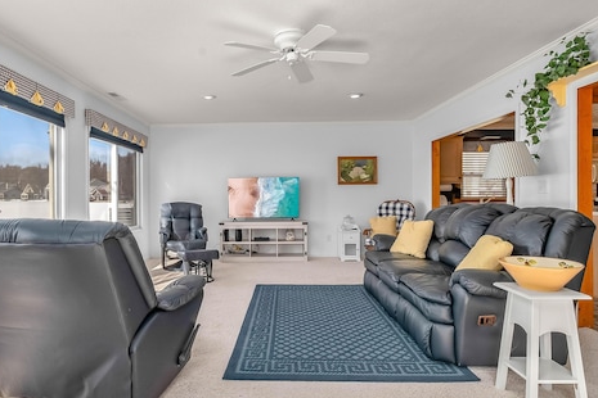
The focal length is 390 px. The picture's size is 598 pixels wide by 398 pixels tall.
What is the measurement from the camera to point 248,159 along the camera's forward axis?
686 centimetres

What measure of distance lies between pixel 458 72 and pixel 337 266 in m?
3.12

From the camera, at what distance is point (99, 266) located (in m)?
1.52

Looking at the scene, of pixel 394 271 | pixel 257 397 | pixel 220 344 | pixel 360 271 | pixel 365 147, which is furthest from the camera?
pixel 365 147

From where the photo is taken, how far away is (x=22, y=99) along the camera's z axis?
3.44 metres

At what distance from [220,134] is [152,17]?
3997mm

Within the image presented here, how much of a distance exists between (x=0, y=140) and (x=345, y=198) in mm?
4957

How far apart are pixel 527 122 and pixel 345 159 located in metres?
3.47

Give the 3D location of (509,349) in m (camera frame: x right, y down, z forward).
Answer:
(1.13, 0.81, 2.06)

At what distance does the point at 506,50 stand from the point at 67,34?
12.4 ft

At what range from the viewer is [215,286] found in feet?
15.0

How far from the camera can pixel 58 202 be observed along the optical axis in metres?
4.09

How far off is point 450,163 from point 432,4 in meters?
4.24

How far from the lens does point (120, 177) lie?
233 inches

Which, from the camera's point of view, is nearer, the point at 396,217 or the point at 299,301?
the point at 299,301

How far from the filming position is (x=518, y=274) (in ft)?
6.31

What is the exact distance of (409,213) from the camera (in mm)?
6271

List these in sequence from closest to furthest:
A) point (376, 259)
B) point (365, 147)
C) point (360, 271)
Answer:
point (376, 259) < point (360, 271) < point (365, 147)

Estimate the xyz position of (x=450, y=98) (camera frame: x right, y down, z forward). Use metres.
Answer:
(2.06, -1.35, 5.41)

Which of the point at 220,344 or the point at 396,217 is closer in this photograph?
the point at 220,344

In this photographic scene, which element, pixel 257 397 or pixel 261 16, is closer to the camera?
pixel 257 397

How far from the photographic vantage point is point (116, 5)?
8.85 feet

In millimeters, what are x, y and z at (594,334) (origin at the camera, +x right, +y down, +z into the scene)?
(2277, 1052, 2988)
